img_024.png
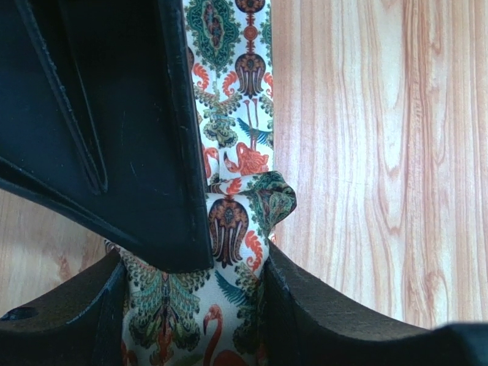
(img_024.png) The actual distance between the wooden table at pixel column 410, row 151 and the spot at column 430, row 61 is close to 0.043 m.
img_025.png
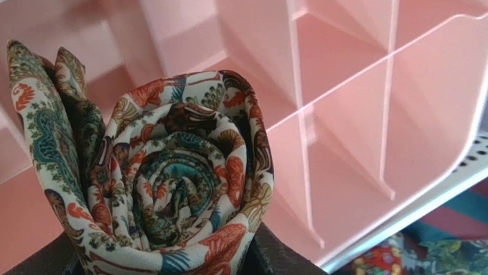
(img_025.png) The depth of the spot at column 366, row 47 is 0.260 m.
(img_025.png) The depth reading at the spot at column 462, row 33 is 0.282 m.
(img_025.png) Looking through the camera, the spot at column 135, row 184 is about 0.107 m away.
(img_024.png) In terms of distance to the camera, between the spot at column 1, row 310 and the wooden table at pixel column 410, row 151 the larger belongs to the wooden table at pixel column 410, row 151.
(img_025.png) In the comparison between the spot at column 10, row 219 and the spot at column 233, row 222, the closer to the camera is the spot at column 233, row 222.
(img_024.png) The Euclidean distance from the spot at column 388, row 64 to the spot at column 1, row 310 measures 0.189 m.
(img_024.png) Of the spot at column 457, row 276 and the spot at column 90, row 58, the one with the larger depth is the spot at column 457, row 276.
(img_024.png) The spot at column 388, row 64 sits 0.183 m from the camera.
